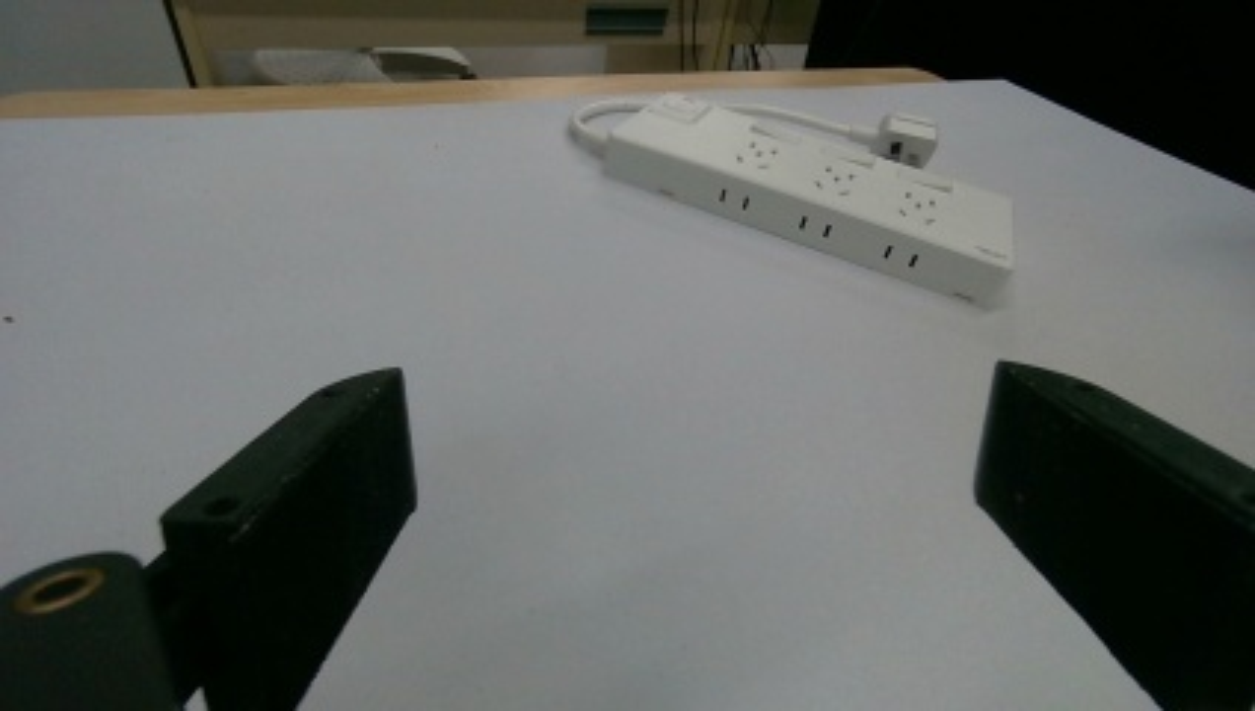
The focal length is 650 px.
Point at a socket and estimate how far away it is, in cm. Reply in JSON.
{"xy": [895, 217], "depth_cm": 31.9}
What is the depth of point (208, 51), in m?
1.206
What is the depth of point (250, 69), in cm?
150.3
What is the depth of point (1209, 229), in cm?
42.6
